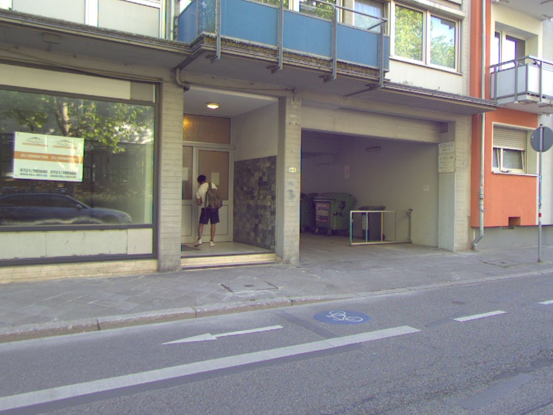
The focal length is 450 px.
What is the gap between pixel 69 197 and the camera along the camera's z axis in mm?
20272

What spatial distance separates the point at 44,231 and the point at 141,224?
1.52 meters

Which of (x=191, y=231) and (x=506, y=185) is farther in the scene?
(x=506, y=185)

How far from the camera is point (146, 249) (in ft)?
26.9

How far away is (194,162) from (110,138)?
271 centimetres

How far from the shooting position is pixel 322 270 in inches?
347

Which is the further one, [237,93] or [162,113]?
[237,93]

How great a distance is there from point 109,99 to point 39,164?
5.08 feet

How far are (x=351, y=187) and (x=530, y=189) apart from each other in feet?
18.1

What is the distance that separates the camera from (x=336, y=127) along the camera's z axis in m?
10.7

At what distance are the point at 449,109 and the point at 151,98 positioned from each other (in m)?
7.76

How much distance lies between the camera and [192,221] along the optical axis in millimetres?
11078

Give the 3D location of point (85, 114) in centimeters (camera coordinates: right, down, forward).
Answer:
(-402, -189, 957)

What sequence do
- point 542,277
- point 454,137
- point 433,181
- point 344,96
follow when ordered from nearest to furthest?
1. point 542,277
2. point 344,96
3. point 454,137
4. point 433,181

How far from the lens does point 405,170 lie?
13.7 meters

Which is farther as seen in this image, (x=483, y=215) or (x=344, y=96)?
(x=483, y=215)

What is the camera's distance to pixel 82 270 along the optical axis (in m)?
7.71

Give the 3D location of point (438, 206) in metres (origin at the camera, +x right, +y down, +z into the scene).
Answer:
(4.48, -0.02, 12.42)

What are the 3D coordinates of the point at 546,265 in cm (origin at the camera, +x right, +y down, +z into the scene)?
(607, 126, 1016)

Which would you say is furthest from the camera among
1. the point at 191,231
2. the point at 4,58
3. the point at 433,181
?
the point at 433,181

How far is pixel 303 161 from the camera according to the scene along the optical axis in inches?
729

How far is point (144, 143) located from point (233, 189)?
3250 millimetres

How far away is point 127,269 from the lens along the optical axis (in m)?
8.03
